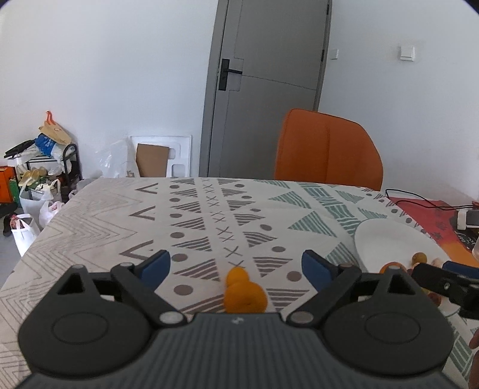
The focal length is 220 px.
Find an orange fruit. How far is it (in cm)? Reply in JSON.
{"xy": [245, 296], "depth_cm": 17.7}
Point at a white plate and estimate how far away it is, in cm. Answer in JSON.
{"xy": [381, 241], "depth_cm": 28.9}
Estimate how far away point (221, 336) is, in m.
0.052
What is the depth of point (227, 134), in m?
1.582
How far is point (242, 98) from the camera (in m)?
1.476
